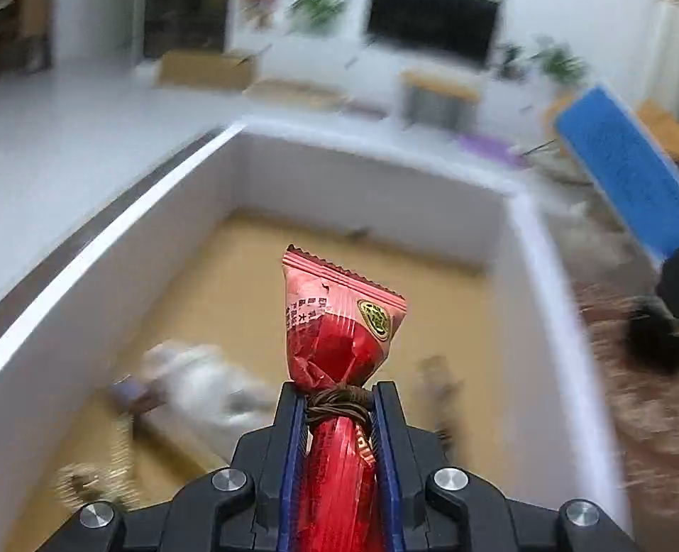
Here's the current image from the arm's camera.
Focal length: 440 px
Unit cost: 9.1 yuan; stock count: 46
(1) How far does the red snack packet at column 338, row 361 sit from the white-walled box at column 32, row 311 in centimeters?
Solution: 18.8
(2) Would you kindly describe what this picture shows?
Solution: A gripper holds a red packet tied with a brown cord above a white-walled box with a tan floor, with a blurry room in the background.
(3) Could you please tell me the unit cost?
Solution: The unit cost is 9.1 yuan.
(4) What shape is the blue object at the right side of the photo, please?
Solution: It looks like a flat rectangle.
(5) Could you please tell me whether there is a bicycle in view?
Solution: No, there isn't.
